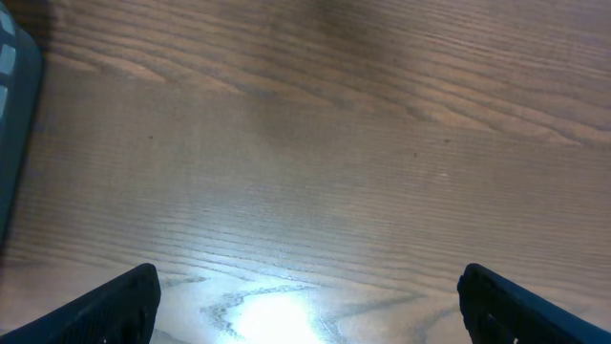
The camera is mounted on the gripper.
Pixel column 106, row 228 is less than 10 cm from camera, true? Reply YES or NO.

NO.

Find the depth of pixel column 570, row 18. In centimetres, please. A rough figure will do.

35 cm.

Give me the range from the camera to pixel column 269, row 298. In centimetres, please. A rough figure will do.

31 cm.

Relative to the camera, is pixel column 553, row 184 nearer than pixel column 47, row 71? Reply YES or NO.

NO.

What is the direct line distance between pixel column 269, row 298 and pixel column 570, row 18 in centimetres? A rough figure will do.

45 cm.

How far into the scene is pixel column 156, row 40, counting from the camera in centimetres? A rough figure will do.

30 cm.

